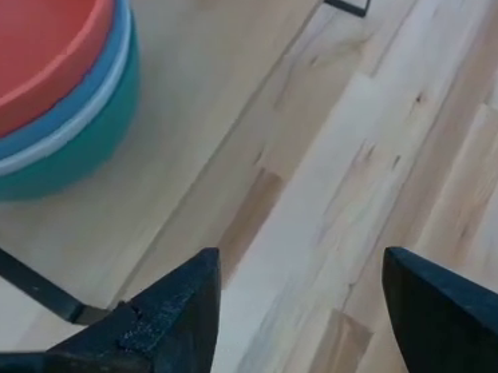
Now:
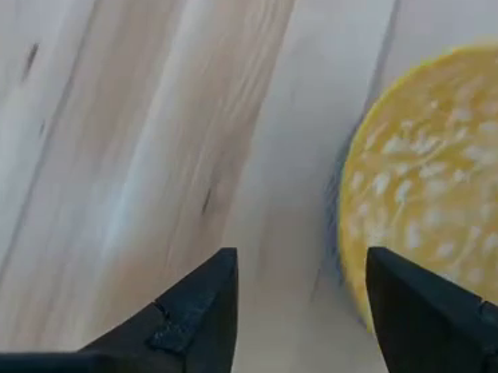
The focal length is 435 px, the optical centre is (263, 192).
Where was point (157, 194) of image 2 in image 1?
[442, 225]
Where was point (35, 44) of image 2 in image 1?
[397, 158]
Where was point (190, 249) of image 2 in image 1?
[454, 251]
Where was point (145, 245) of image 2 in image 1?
[435, 245]
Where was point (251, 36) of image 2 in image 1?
[487, 168]
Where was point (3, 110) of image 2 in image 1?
[383, 180]
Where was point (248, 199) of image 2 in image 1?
[482, 235]
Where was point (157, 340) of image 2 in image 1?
on the gripper
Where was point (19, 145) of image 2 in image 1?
[387, 194]
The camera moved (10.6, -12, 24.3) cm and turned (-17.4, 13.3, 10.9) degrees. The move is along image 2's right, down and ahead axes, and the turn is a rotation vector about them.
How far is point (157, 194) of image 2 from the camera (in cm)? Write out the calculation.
In image 1: (442, 225)
Lens distortion: small
With the camera's turn undone = (442, 225) rotated by (17.4, -13.3, -10.9) degrees = (327, 69)
Parallax in x = 327 - 157 = 170 px
Pixels from centre = 327 - 263 = 64 px
Depth = (focal length * move right - pixels from centre * move ahead) / parallax = (435 * 10.6 - 64 * 24.3) / 170 = (4611 - 1555.2) / 170 = 3055.8 / 170 = 18.0 cm
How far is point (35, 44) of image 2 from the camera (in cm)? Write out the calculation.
In image 1: (397, 158)
Lens distortion: small
With the camera's turn undone = (397, 158) rotated by (17.4, -13.3, -10.9) degrees = (276, 5)
Parallax in x = 276 - 35 = 241 px
Pixels from centre = 276 - 263 = 13 px
Depth = (focal length * move right - pixels from centre * move ahead) / parallax = (435 * 10.6 - 13 * 24.3) / 241 = (4611 - 315.9) / 241 = 4295.1 / 241 = 17.8 cm
